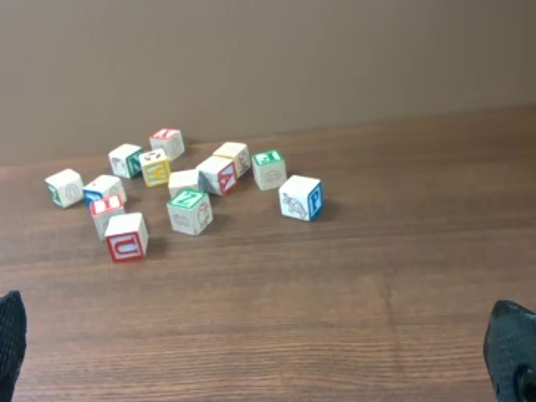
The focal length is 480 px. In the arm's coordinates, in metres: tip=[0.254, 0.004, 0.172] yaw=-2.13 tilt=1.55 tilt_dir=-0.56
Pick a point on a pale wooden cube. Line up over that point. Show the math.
Pale wooden cube: at (190, 206)
Where the gripper would land: below the picture
Error right in the picture ~ -0.084 m
Error up in the picture ~ 0.307 m
Picture right, in the arm's axes = (cos(yaw), sin(yaw)) = (cos(-2.13), sin(-2.13)) = (-0.531, -0.848)
Picture up, in the arm's axes = (-sin(yaw), cos(yaw)) = (0.848, -0.531)
Move = error right * picture right + error up * picture up = -0.084 * (-0.531, -0.848) + 0.307 * (0.848, -0.531) = (0.305, -0.092) m
New position = tip + move = (0.254, 0.004) + (0.305, -0.092) = (0.559, -0.088) m
Distance to move = sqrt(0.305**2 + (-0.092)**2) = 0.319 m
Already lined up (within 0.02 m)? 0.319 >= 0.02, so no
